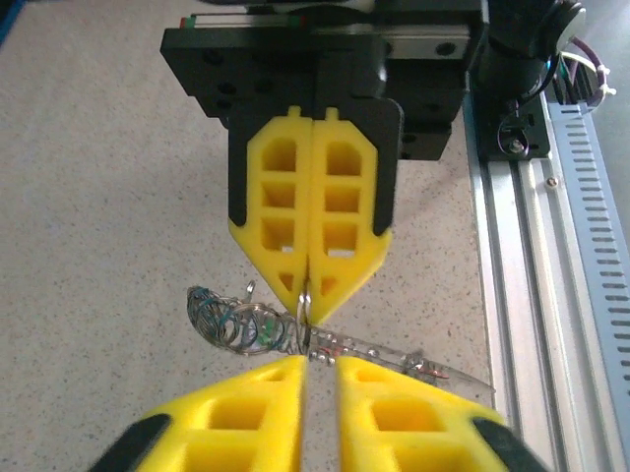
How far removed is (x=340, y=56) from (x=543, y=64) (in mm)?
361

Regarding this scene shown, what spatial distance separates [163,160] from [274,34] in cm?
39.5

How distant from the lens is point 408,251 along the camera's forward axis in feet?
1.235

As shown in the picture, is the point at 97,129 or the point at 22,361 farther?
the point at 97,129

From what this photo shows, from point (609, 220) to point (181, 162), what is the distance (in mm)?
459

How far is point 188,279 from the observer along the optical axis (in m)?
0.399

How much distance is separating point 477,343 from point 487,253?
0.284 ft

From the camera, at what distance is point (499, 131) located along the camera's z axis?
1.310 feet

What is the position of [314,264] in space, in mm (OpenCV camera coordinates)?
(0, 9, 115)

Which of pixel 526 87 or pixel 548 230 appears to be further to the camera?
pixel 526 87

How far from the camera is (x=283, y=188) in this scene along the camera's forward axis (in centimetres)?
11.6

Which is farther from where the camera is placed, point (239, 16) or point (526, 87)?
point (526, 87)

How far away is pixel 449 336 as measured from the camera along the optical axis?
338 millimetres

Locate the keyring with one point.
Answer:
(303, 307)

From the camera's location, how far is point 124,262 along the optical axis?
0.420 metres

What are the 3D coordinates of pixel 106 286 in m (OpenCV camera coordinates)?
(-0.224, 0.055, 0.411)

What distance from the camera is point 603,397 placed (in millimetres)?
302

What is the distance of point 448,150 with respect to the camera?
415 mm
